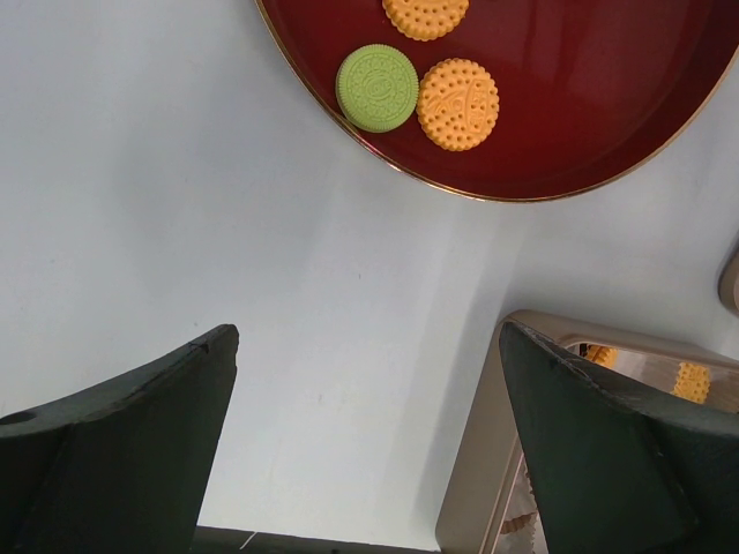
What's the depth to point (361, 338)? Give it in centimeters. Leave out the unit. 27.4
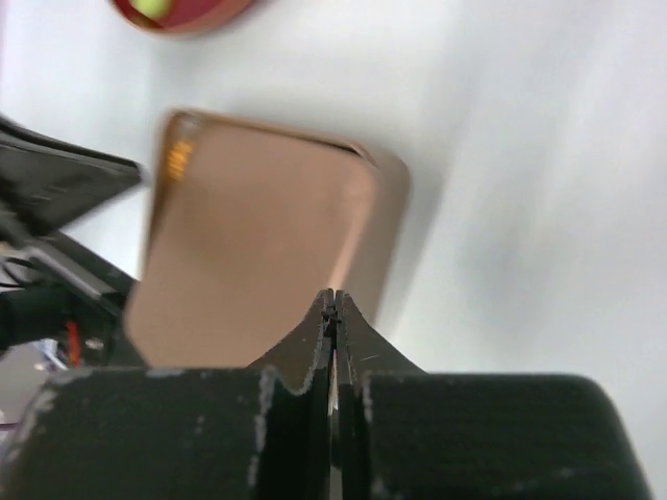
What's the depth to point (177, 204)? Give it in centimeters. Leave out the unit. 30.0
